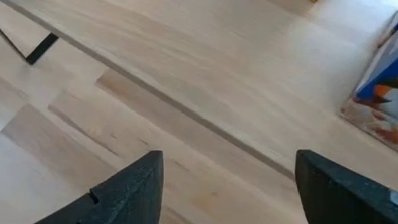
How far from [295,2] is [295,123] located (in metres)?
0.08

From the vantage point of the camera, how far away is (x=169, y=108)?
336mm

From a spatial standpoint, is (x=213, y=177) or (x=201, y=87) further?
(x=213, y=177)

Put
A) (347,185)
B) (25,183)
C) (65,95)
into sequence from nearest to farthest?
(347,185) < (25,183) < (65,95)

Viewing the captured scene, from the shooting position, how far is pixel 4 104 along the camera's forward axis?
332mm

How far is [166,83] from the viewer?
0.18 metres

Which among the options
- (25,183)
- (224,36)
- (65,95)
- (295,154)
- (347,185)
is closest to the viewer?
(347,185)

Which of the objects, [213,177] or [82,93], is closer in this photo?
[213,177]

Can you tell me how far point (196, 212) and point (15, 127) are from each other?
197mm

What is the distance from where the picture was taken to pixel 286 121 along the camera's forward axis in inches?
6.91

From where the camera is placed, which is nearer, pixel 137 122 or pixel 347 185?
pixel 347 185

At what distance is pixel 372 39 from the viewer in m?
0.20

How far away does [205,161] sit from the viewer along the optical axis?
0.32 metres

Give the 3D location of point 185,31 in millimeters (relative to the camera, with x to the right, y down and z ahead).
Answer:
(-8, -48, 195)

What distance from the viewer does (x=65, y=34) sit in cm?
19.4

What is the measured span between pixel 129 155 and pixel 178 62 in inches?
6.22

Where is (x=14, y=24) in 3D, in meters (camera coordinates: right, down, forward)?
(-0.209, -0.099, 0.368)

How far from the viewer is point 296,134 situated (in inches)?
6.82

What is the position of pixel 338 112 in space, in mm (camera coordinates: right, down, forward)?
(77, 0, 178)

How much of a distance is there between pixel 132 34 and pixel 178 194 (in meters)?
0.17

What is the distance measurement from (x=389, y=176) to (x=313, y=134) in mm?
43

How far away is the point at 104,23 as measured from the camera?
19.6 cm
